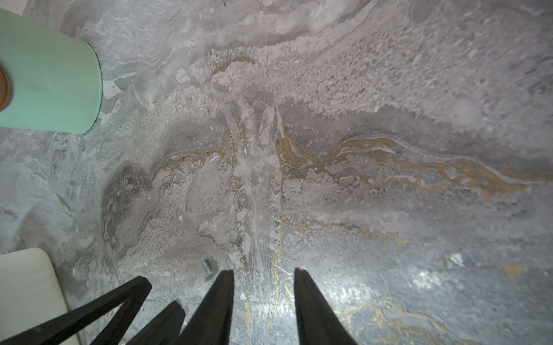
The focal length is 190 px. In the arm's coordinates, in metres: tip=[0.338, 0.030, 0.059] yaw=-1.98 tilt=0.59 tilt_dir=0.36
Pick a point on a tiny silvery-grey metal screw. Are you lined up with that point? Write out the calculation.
Tiny silvery-grey metal screw: at (210, 273)
Going straight down, the gripper lands at: (295, 241)
Error right in the image ≈ -0.079 m
Error up in the image ≈ -0.041 m
Image right, in the arm's axes = (cos(yaw), sin(yaw)) = (cos(-1.98), sin(-1.98)) = (-0.398, -0.917)
Image up, in the arm's axes = (-sin(yaw), cos(yaw)) = (0.917, -0.398)
Move = error right · image right + error up · image up = -0.079 · (-0.398, -0.917) + (-0.041) · (0.917, -0.398) = (-0.006, 0.089) m
Goal = tip + move = (0.338, 0.030) + (-0.006, 0.089) = (0.332, 0.119) m
Distance to move = √((-0.006)² + 0.089²) = 0.089 m
Lined up (within 0.02 m)? 0.089 ≥ 0.02, so no
